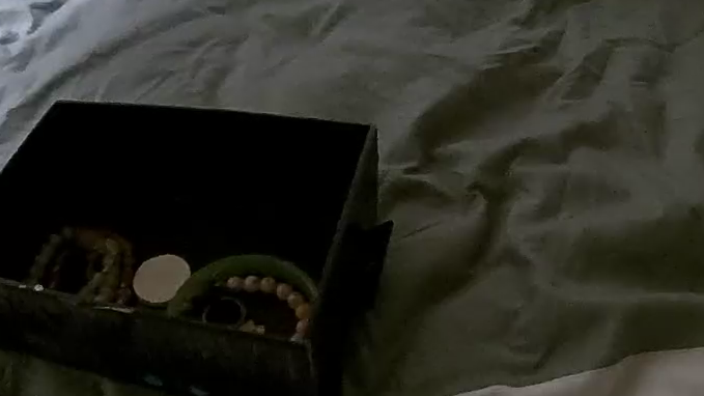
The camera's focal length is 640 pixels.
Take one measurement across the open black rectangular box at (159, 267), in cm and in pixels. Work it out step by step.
True size: about 12.9 cm
Endpoints: (130, 383), (201, 109)
Apparent size = sqrt((201 - 130)^2 + (383 - 109)^2) = 283 px
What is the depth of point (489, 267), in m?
0.281
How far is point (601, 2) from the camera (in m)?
0.406
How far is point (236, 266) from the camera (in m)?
0.299
